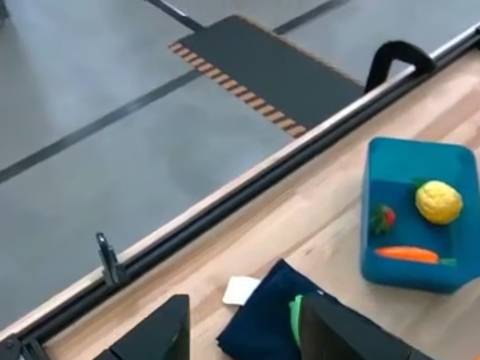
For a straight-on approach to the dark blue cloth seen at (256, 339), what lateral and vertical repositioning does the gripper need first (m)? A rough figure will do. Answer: Right by 0.04 metres, then down by 0.20 metres.
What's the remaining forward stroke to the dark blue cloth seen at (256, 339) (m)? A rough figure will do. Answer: 0.30 metres.
